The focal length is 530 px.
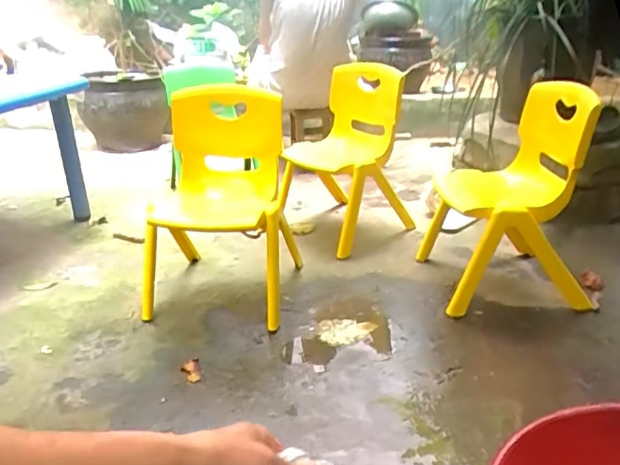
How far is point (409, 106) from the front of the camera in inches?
92.86

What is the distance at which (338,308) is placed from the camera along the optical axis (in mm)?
1349

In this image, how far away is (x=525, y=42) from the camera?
5.128 ft

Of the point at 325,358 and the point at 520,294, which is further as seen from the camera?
the point at 325,358

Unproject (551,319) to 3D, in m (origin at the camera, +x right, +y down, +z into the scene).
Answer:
(0.561, 0.201, 1.232)

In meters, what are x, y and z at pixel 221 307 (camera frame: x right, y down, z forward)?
(-0.228, 0.192, 1.360)

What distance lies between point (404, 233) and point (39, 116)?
1797 mm

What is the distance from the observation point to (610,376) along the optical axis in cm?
105.6

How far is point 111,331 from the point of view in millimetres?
1231

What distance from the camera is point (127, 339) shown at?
1209 mm

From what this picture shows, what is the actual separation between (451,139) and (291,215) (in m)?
0.77

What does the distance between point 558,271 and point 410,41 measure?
173.7 centimetres

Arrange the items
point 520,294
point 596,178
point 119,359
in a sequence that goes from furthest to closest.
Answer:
point 596,178, point 520,294, point 119,359

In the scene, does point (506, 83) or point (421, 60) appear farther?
point (421, 60)

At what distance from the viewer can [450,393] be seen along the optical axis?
1096 mm

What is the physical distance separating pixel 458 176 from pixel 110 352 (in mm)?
965

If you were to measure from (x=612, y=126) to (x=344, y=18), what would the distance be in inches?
36.62

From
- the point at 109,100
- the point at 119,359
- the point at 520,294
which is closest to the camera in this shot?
the point at 119,359

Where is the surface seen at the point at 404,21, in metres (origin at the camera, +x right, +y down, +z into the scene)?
(0.429, -0.962, 2.420)

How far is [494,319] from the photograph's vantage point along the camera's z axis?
1.25 metres

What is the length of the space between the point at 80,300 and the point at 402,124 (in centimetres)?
164.6

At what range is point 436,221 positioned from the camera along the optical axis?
4.712 ft
